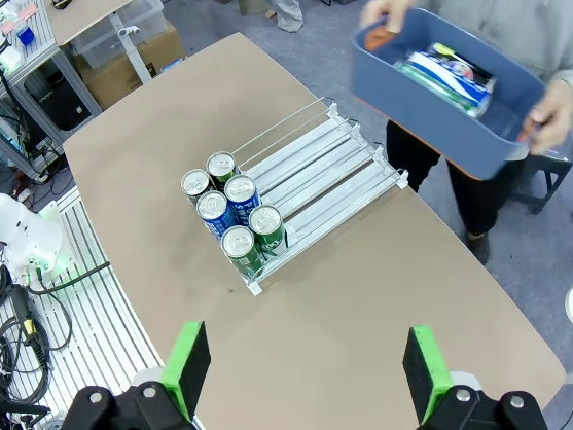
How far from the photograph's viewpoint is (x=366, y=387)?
1.899 feet

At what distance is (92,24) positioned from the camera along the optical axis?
4.484ft

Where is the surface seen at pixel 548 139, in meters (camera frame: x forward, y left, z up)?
(0.405, -0.353, 0.106)

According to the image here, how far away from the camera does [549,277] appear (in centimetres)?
148.0

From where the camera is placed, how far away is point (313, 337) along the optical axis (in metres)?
0.624

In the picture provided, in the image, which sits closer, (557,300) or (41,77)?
(557,300)

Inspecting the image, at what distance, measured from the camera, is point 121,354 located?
0.774 meters

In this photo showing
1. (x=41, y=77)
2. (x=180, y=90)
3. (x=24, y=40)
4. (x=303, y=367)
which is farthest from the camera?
(x=41, y=77)

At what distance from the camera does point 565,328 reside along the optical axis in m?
1.367

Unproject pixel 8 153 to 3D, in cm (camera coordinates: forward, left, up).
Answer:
(158.9, 150.9, 34.4)

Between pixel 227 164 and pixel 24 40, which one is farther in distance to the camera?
pixel 24 40

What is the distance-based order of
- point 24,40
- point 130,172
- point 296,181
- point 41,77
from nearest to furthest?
point 296,181, point 130,172, point 24,40, point 41,77

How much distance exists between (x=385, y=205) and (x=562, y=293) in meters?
1.427

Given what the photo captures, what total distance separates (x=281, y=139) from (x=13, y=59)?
4.805 ft

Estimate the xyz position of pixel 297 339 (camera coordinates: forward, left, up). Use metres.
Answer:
(0.626, -0.019, -0.220)

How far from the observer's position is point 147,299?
682 millimetres

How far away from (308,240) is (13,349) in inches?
34.64

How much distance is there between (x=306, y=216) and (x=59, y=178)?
1.864 m

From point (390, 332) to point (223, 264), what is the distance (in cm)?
33.5

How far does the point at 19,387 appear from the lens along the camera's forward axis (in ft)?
2.438

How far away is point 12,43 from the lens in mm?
1391

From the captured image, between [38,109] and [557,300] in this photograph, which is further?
[38,109]

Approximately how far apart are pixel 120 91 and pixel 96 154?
1.300 meters
